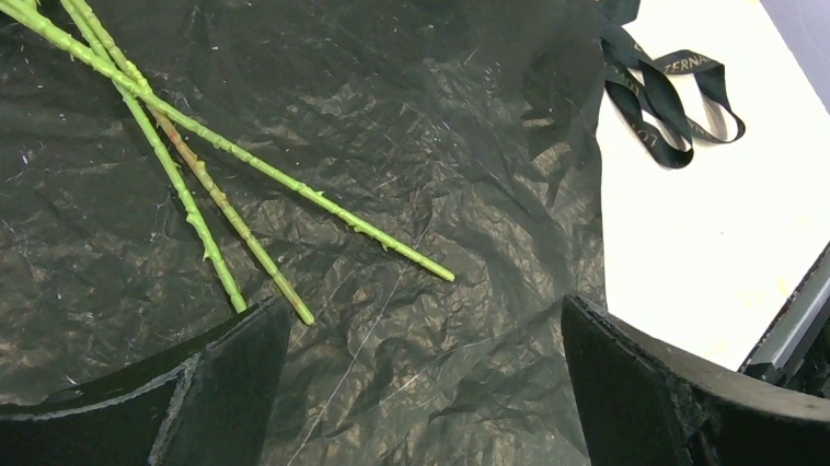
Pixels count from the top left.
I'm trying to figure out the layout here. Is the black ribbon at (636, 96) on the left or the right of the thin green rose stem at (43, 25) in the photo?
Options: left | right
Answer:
right
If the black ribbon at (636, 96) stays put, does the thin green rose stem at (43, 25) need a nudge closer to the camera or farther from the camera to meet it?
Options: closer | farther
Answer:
farther
